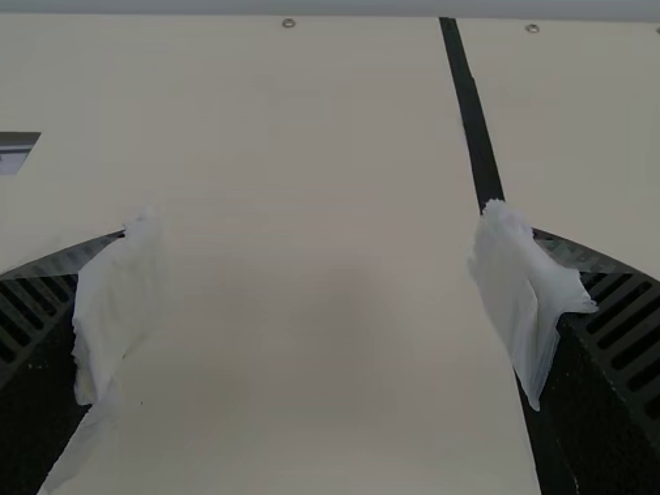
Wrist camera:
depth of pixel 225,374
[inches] About 11.9 inches from the camera.
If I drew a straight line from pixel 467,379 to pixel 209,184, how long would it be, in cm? Approximately 23.5 centimetres.
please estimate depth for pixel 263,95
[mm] It's roughly 464 millimetres from the lens.
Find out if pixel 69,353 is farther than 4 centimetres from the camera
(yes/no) yes
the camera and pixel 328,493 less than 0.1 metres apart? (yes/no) no
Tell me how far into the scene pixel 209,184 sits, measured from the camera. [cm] Looks like 39.7 centimetres.
